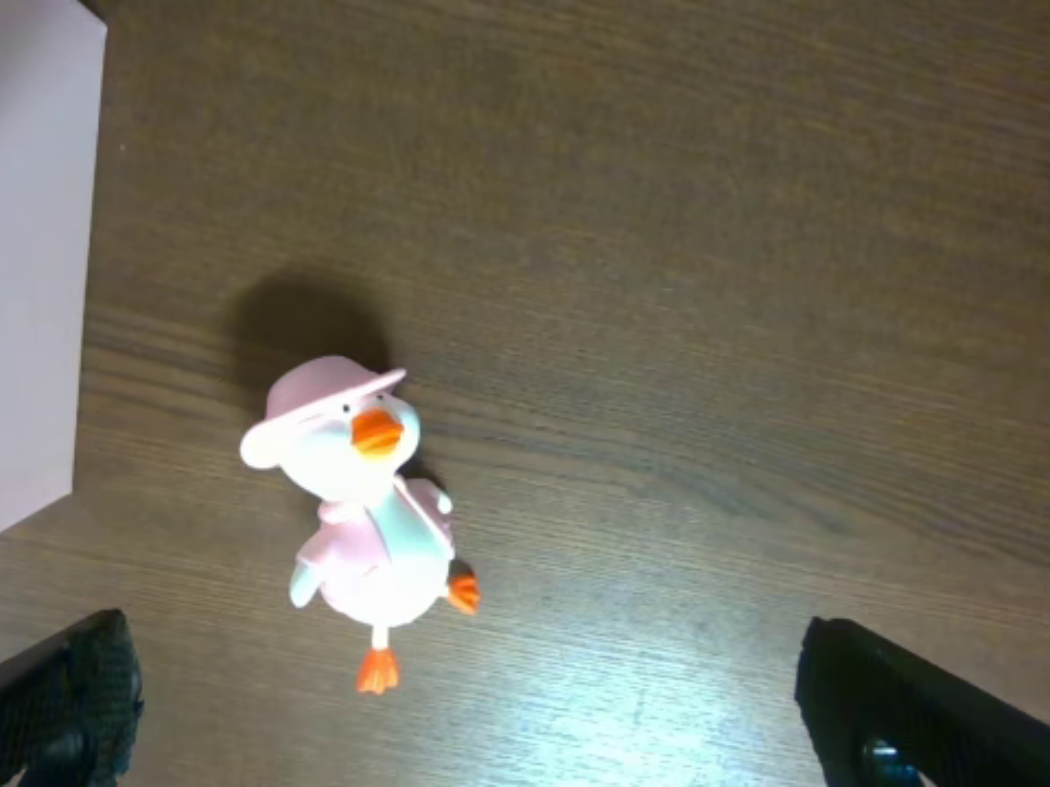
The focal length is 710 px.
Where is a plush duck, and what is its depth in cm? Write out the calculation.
Pixel: (335, 433)
Edges: (307, 364), (397, 627)
Size in the image = √((397 - 307)² + (627 - 364)²) = 278 px
Actual size ≈ 10.4 cm
Distance = focal length · actual size / size in the image = 710 · 10.4 / 278 = 26.6 cm
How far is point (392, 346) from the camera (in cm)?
29.6
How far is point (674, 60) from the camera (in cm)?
29.1
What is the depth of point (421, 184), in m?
0.289
